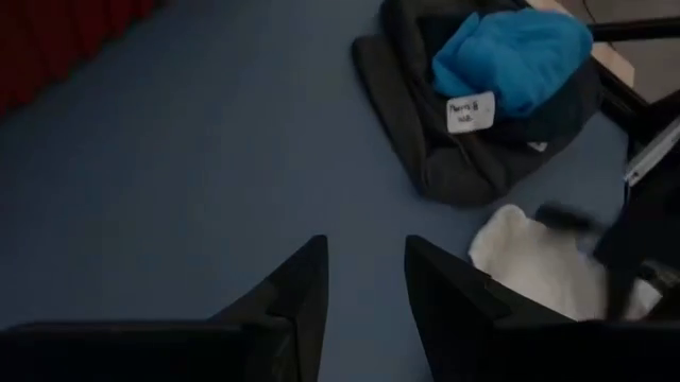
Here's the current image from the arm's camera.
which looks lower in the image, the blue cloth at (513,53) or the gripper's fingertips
The gripper's fingertips.
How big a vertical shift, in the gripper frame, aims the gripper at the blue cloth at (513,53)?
Up: 0.072 m.
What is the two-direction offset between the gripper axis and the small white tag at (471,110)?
Right: 0.124 m, up: 0.015 m.
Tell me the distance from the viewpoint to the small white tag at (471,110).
0.361 m.
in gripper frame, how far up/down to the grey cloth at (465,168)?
Down: 0.043 m.
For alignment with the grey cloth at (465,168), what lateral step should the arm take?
Right: 0.120 m.
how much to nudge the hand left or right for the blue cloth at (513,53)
Right: 0.164 m.
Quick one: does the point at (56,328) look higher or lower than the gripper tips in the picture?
Lower.
